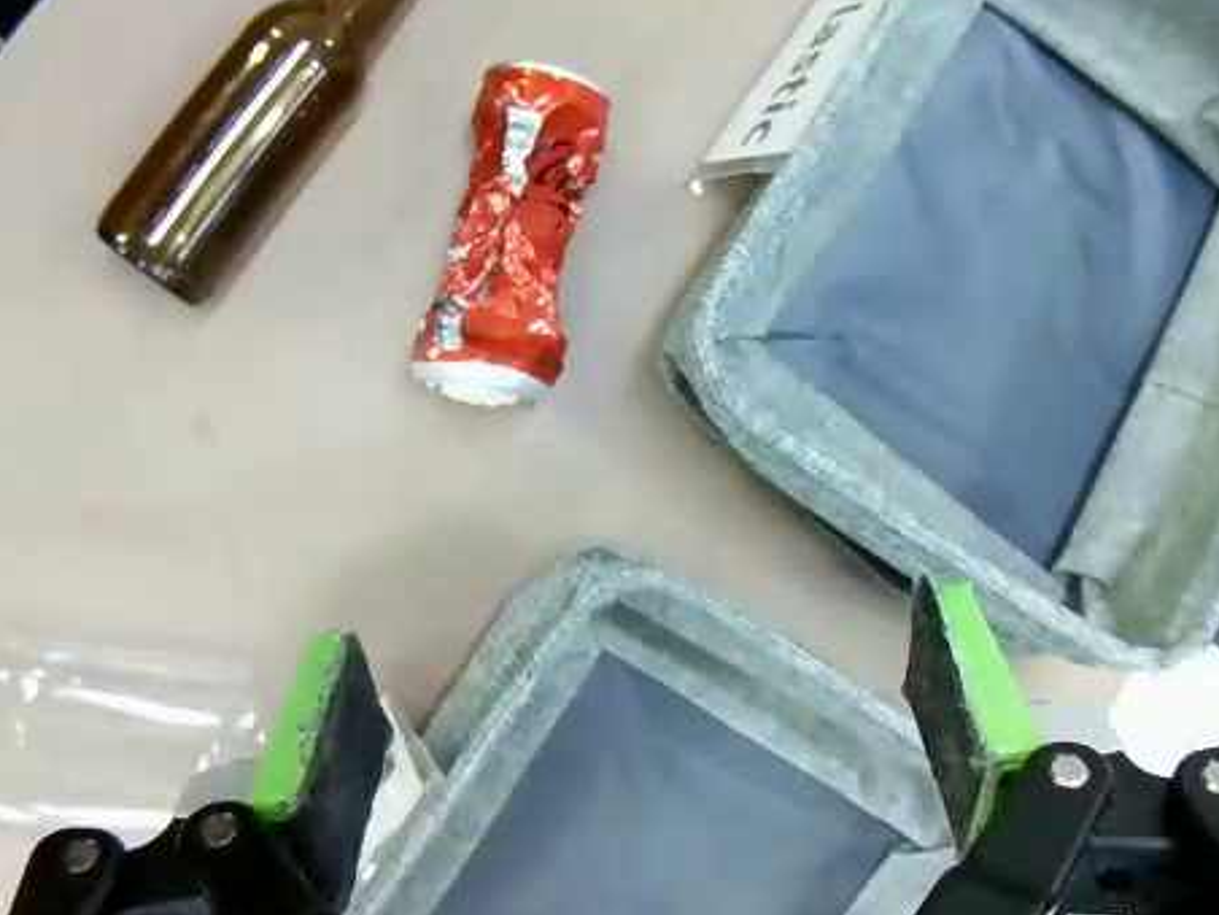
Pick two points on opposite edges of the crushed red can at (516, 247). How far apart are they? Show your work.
Physical size ~ 12.5 cm
Opposite edges: (477, 402), (561, 70)
Apparent size = sqrt((561 - 477)**2 + (402 - 70)**2) = 342 px
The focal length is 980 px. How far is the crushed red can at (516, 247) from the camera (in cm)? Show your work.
Depth = focal length * physical size / apparent size = 980 * 12.5 / 342 = 35.8 cm
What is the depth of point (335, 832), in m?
0.112
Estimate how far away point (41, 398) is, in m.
0.357
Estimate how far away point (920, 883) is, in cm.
36.7
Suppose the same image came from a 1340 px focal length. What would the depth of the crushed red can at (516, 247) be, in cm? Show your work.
Depth = focal length * physical size / apparent size = 1340 * 12.5 / 342 = 49.0 cm
